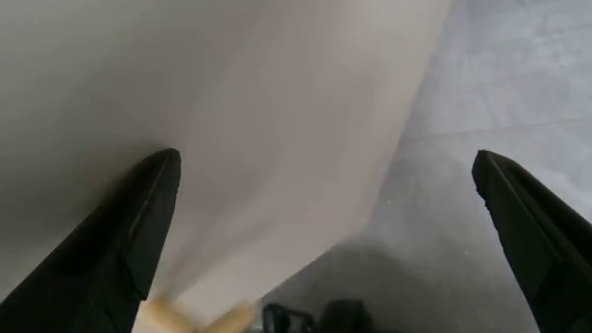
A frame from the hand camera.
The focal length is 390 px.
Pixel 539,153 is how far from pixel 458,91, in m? 0.159
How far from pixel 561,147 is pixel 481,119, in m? 0.123
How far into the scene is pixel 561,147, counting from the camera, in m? 0.593
